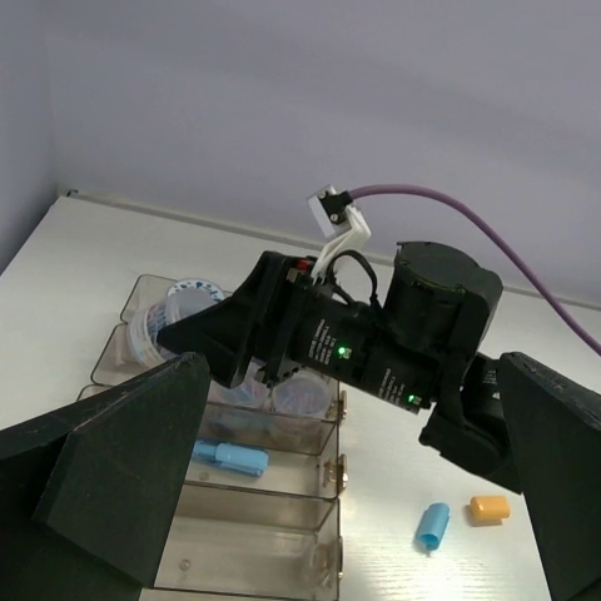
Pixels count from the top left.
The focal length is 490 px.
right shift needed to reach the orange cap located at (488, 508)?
Yes
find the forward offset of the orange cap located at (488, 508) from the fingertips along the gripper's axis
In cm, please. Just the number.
7.4
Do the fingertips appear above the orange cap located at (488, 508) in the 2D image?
Yes
